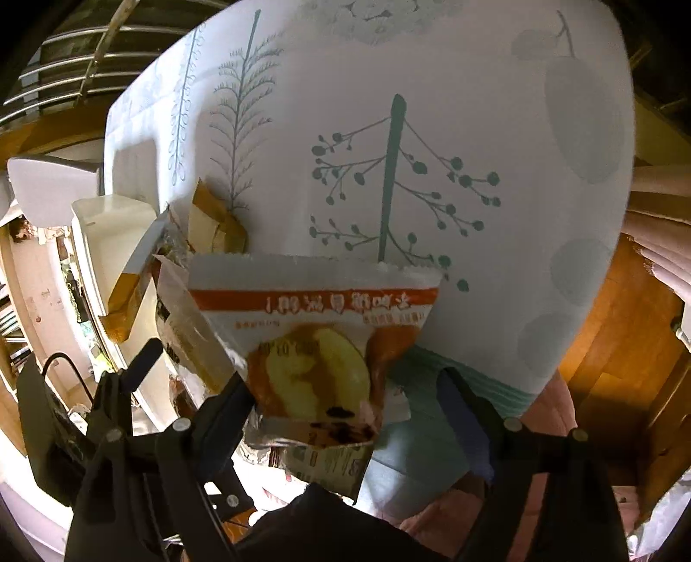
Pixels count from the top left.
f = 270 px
### Find the depth of the surface at (x=390, y=206). Measure in centimetres.
Approx. 10.5 cm

### Which one is deeper in the image, the surface at (x=384, y=485) or the surface at (x=384, y=143)?
The surface at (x=384, y=485)

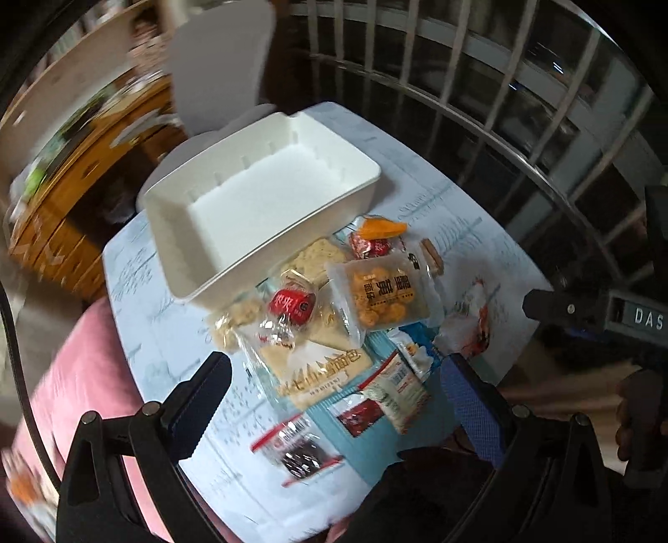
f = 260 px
### Find the depth of the surface at (x=261, y=238). Measure in centimetres.
Approx. 40.5 cm

### Which one is deeper in the image, the surface at (x=425, y=435) or the surface at (x=402, y=206)?
The surface at (x=402, y=206)

